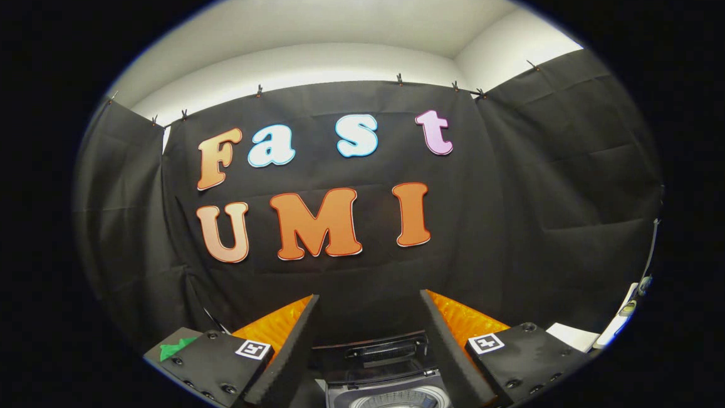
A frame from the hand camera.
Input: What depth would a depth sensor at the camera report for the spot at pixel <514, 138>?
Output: Roughly 0.909 meters from the viewpoint.
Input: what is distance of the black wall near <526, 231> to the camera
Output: About 0.848 meters from the camera.
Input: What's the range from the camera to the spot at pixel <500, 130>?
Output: 0.979 meters, roughly.
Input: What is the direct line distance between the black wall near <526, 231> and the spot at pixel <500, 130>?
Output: They're about 0.733 meters apart.
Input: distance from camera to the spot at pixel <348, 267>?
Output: Depth: 0.837 meters.
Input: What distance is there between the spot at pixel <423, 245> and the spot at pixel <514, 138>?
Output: approx 0.955 meters
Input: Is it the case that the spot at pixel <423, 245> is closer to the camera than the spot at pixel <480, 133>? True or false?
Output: true
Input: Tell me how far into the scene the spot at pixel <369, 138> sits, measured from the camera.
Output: 0.920 meters or so.
